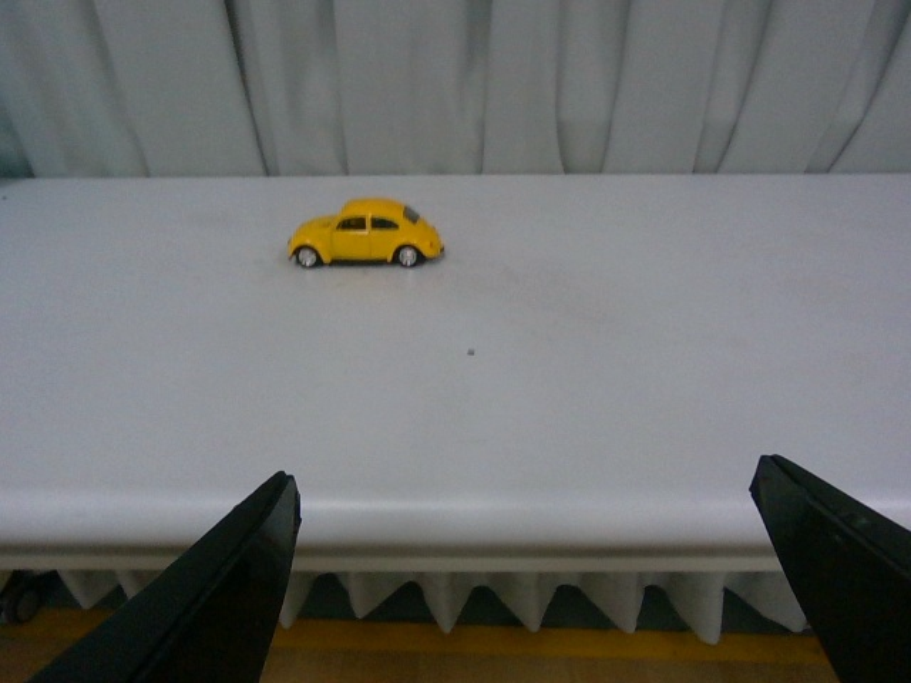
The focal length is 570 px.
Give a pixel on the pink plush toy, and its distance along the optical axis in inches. not in frame
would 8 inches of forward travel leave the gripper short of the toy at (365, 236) yes
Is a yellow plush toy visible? no
